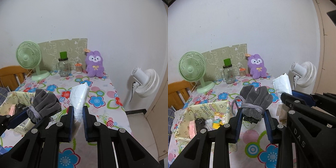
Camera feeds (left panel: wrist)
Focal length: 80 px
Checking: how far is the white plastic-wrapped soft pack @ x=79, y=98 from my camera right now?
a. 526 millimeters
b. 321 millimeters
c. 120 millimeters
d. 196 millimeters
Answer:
c. 120 millimeters
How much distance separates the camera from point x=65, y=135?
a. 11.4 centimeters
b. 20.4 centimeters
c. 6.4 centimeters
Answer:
c. 6.4 centimeters
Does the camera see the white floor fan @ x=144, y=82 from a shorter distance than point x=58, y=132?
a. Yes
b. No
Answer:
b. No
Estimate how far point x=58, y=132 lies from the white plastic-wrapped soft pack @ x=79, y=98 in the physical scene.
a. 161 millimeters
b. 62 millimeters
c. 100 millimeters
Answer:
b. 62 millimeters
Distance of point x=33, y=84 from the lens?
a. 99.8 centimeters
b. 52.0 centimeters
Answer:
b. 52.0 centimeters
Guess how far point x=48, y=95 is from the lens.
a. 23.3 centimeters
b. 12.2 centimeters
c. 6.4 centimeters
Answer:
b. 12.2 centimeters
